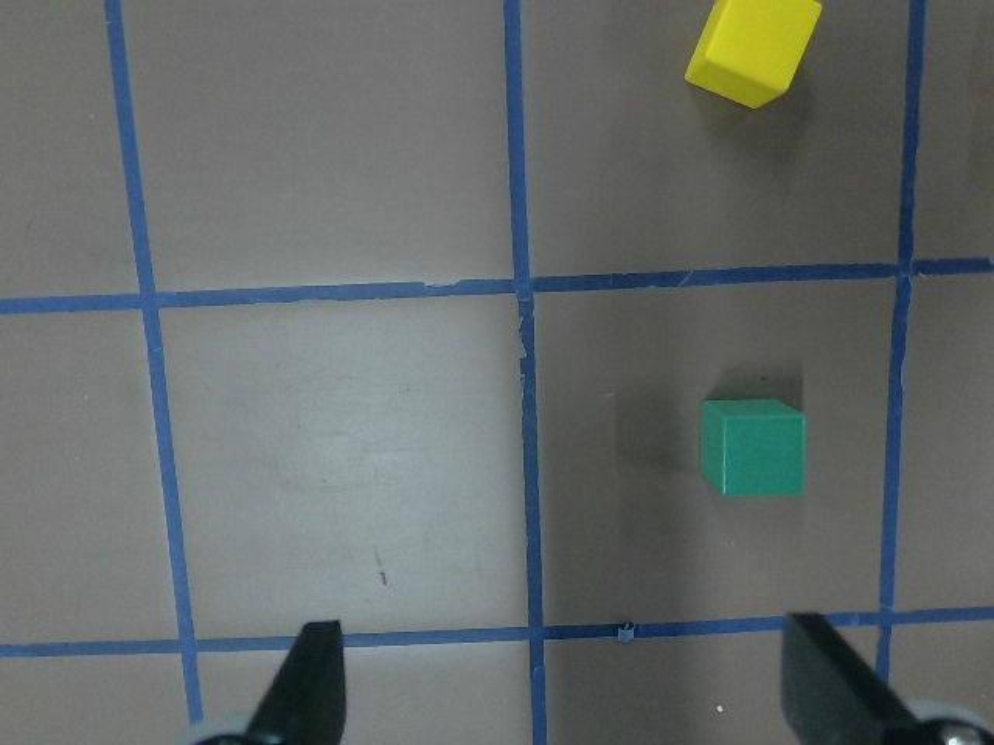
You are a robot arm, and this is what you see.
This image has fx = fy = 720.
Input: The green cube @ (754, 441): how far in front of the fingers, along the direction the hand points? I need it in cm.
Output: about 26.5 centimetres
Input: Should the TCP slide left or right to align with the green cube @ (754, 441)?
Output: right
